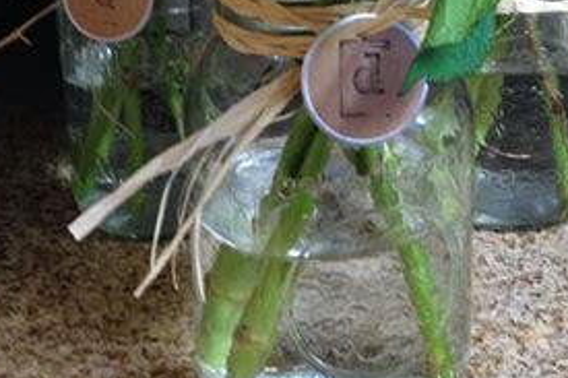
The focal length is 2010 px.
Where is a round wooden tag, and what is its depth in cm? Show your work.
Position in the image: (362, 81)
Endpoints: (358, 15), (364, 145)
Size in the image = √((364 − 358)² + (145 − 15)²) = 130 px
True size ≈ 4.4 cm
Distance = focal length × true size ÷ size in the image = 2010 × 4.4 ÷ 130 = 68.0 cm
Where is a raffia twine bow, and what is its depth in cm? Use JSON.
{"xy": [391, 7], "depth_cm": 68.2}
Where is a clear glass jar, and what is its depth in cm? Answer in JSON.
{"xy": [333, 273], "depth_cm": 74.2}
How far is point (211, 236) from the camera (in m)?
0.747
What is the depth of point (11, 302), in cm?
83.4
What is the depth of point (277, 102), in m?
0.699
